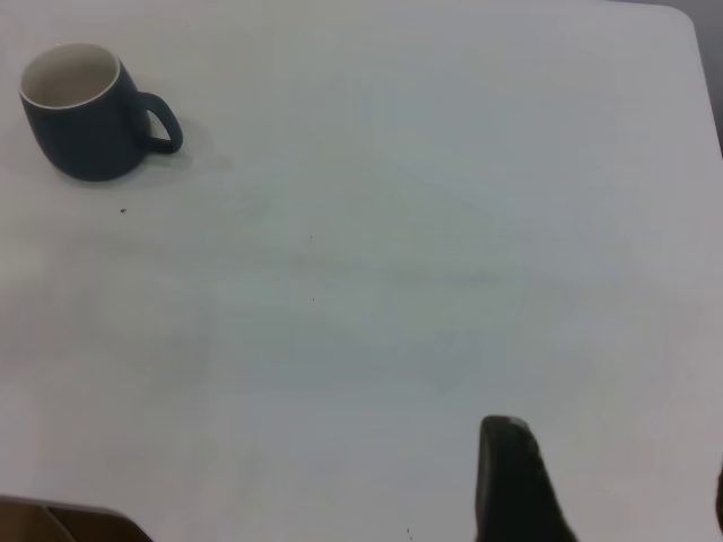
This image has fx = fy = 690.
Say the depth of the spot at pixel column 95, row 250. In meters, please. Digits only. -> 0.567
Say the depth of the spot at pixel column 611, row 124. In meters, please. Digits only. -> 0.639
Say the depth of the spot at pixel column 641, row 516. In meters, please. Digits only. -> 0.448
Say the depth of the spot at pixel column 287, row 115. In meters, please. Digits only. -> 0.649
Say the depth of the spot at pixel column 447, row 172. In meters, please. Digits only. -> 0.609
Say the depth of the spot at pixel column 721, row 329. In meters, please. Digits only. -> 0.522
